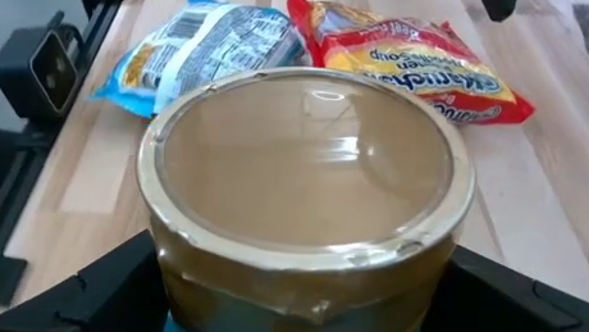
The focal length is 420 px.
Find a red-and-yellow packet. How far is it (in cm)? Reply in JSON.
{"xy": [410, 53], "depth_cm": 26.6}
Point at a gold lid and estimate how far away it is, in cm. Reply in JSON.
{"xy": [307, 174], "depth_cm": 8.1}
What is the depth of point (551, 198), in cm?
24.8
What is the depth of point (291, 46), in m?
0.301
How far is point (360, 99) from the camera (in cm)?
9.5
